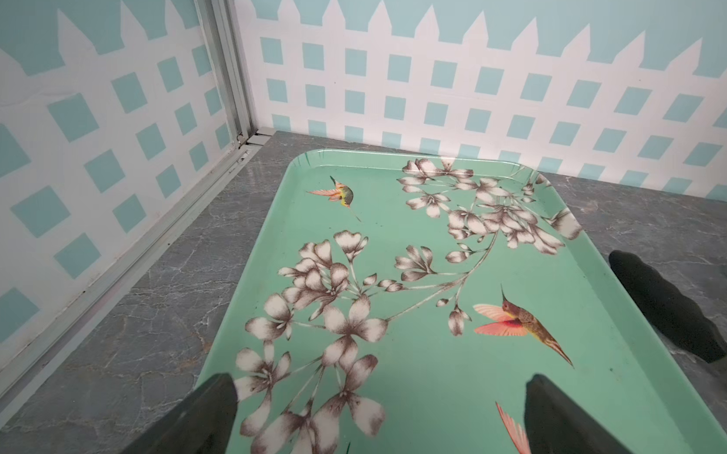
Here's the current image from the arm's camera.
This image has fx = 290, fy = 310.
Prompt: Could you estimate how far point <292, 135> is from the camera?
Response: Point <292, 135> sits about 43.0cm away.

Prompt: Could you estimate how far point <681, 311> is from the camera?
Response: Point <681, 311> sits about 21.6cm away.

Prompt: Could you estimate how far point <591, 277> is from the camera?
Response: Point <591, 277> sits about 25.3cm away.

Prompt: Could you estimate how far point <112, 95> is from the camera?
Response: Point <112, 95> sits about 29.0cm away.

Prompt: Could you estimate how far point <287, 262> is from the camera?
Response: Point <287, 262> sits about 25.8cm away.

